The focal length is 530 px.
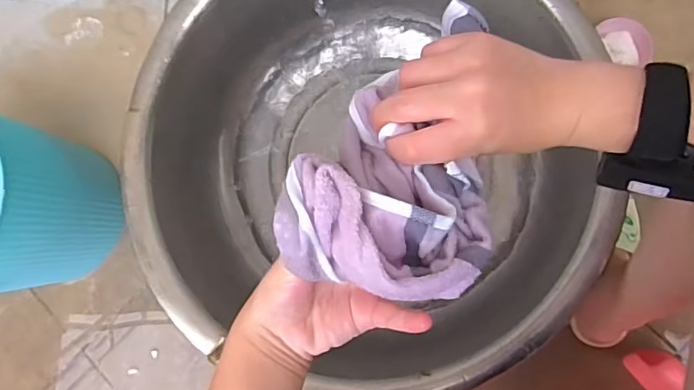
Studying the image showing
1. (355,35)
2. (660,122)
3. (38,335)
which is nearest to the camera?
(660,122)

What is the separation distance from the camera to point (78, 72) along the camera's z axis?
0.89 metres

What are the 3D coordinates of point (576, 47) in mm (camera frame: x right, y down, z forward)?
(269, -173, 592)

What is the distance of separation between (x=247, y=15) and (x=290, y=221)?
494mm

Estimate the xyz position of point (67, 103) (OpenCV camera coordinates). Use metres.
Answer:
(-0.444, -0.149, 0.891)

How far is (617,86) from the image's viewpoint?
28.9cm

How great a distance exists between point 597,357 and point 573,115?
54.8cm

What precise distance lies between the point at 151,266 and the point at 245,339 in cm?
35.6

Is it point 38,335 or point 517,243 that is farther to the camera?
point 38,335

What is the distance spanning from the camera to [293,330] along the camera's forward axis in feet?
1.14

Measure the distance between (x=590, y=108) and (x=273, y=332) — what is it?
236 millimetres

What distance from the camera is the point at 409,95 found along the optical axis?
12.03 inches

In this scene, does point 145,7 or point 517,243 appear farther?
point 145,7

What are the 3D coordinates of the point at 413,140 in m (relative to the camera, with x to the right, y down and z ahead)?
(0.039, -0.031, 0.296)

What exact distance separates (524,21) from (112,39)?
2.116ft

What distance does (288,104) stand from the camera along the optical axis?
801 mm

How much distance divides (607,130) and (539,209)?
40.8 cm

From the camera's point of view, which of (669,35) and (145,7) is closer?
(669,35)

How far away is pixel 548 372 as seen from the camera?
733 millimetres

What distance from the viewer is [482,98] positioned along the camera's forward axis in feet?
0.95

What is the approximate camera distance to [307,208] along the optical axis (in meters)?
0.28

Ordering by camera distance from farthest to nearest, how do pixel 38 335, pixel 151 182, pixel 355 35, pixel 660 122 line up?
1. pixel 38 335
2. pixel 355 35
3. pixel 151 182
4. pixel 660 122

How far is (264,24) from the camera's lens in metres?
0.71
